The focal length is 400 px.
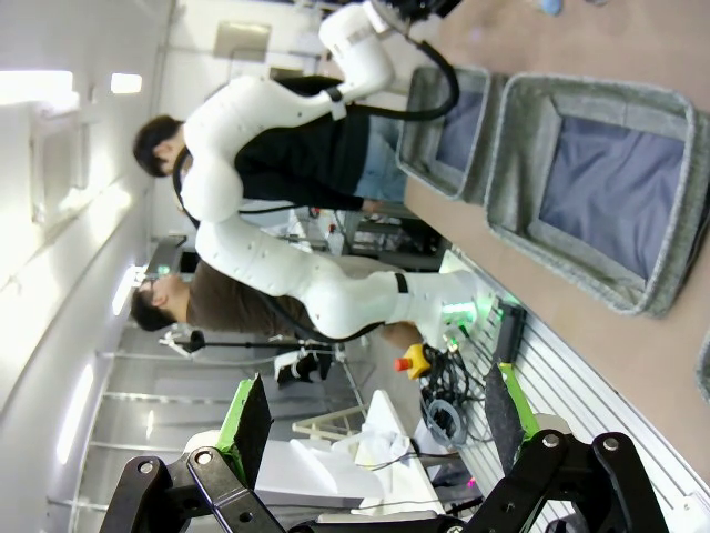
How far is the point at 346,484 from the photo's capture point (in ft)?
3.025

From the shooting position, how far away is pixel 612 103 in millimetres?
384

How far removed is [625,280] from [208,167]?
2.181ft

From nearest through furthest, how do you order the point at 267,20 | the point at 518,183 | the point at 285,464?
the point at 518,183
the point at 285,464
the point at 267,20

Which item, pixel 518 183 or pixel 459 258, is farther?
pixel 459 258

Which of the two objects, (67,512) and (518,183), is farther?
(67,512)

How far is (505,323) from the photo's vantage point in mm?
770

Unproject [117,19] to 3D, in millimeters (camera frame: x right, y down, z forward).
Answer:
(-2165, -2370, 2747)

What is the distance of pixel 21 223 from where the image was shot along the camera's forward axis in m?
1.819

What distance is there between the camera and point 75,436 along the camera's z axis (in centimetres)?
261.1

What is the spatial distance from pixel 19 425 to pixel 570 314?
2.765 metres

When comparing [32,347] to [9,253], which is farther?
[32,347]

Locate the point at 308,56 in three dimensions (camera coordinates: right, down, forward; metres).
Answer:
(-0.632, -3.220, 5.321)

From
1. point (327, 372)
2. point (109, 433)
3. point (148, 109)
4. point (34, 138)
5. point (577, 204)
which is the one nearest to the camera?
point (577, 204)

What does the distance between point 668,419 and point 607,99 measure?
1.222 feet

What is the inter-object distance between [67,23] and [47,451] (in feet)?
9.681

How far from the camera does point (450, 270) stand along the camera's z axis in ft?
3.352

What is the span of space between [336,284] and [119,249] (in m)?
4.020

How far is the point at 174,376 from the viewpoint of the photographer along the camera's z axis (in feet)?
12.503

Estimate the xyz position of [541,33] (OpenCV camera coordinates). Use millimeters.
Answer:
(296, -379, 506)

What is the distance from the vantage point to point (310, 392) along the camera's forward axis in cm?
371.3

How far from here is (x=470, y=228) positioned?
0.720 m

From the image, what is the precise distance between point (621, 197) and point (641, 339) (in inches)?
6.53
